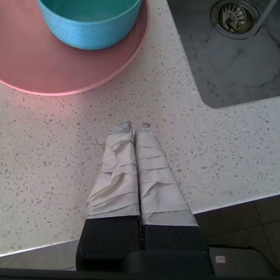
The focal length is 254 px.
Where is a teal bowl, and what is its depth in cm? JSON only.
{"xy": [90, 27], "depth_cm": 25.4}
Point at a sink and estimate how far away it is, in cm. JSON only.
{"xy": [245, 70], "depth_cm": 30.3}
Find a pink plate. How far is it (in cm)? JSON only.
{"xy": [20, 58], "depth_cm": 28.8}
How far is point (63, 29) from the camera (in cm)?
26.6
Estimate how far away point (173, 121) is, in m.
0.281
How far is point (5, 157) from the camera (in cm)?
26.6
